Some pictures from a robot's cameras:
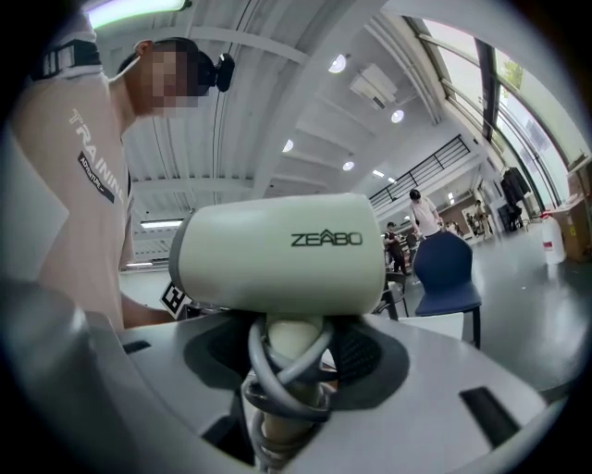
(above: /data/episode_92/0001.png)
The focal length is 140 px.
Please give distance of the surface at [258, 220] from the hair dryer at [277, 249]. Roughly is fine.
Approximately 2 centimeters.
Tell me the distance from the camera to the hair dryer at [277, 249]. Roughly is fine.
Approximately 7 centimeters.
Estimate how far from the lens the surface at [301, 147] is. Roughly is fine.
Approximately 526 centimeters.
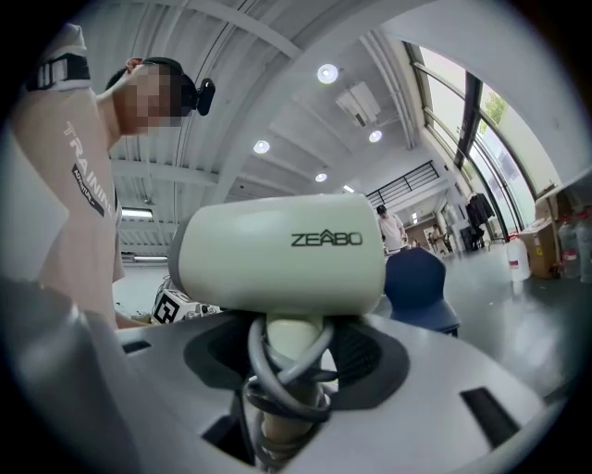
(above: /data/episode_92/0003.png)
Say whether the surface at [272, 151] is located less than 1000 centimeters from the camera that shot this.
Yes.
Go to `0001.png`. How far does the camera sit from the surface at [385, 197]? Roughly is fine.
Approximately 587 centimeters.
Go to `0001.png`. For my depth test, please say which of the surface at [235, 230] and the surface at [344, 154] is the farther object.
The surface at [344, 154].
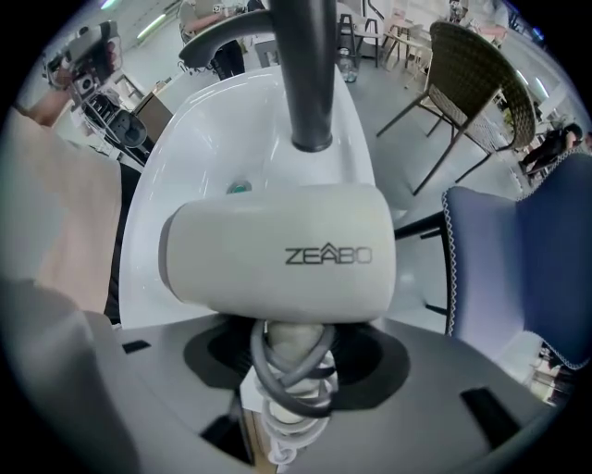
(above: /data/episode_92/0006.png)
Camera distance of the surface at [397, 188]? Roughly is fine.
Approximately 67 centimeters.
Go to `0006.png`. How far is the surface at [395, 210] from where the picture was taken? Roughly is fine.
Approximately 65 centimeters.
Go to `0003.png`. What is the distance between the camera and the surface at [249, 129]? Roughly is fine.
Approximately 124 centimeters.
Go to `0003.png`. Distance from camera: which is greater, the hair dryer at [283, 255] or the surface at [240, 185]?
The surface at [240, 185].
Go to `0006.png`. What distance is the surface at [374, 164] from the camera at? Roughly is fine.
Approximately 71 centimeters.
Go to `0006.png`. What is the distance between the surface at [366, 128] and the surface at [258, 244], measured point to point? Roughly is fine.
Approximately 115 centimeters.
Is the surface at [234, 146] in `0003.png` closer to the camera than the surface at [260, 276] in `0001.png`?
No.
